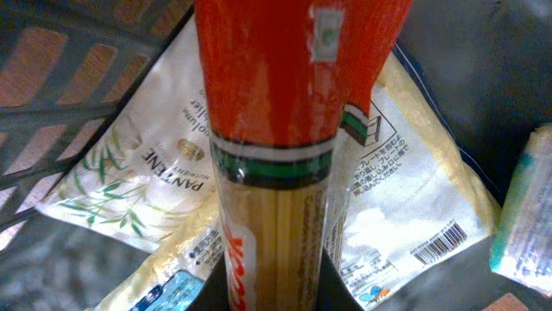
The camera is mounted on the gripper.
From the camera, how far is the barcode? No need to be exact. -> about 14 cm
